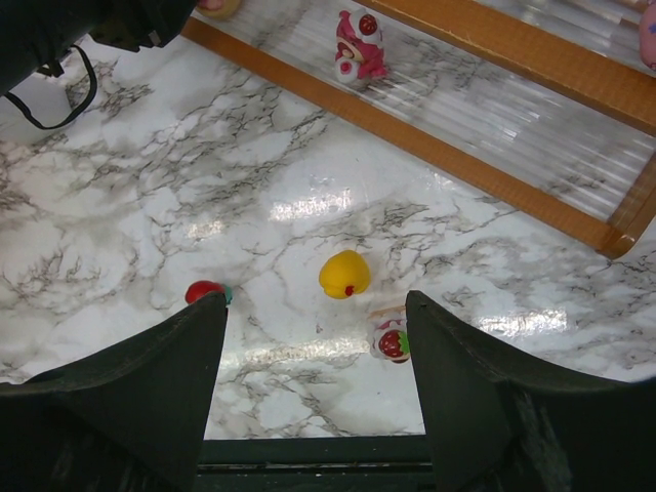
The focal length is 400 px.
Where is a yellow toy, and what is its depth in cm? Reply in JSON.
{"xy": [344, 276], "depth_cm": 32.8}
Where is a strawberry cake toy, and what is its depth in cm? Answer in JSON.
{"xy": [361, 53], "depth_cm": 30.6}
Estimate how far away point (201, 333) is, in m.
0.120
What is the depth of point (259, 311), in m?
0.407
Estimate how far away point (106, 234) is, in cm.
44.7
